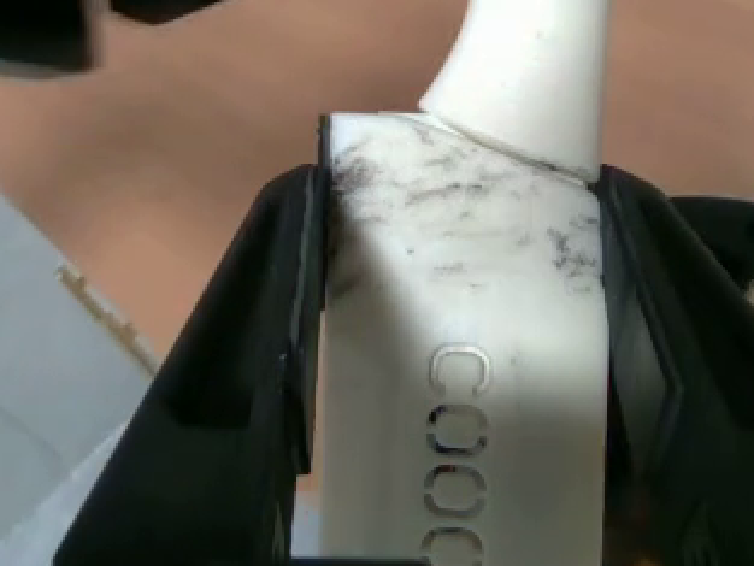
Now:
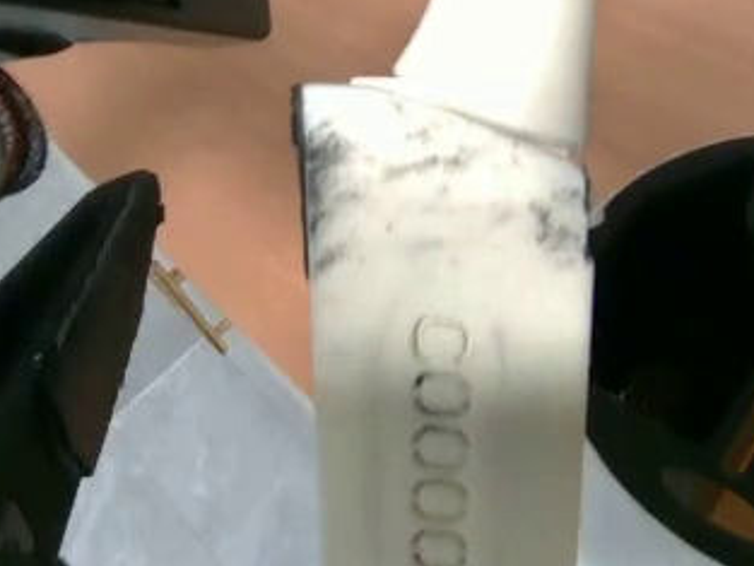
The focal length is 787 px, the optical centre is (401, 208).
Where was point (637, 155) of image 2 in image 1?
hidden
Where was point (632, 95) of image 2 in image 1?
hidden
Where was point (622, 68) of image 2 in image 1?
hidden
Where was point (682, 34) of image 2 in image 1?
[617, 84]
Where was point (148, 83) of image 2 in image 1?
[97, 135]
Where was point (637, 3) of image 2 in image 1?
hidden
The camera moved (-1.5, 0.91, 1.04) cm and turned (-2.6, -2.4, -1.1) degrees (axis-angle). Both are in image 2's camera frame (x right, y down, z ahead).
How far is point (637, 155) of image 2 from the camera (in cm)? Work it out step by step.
In image 1: hidden, so can't triangulate
Depth ≈ 52.4 cm
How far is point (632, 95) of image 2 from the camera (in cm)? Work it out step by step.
In image 1: hidden, so can't triangulate
Depth ≈ 56.2 cm
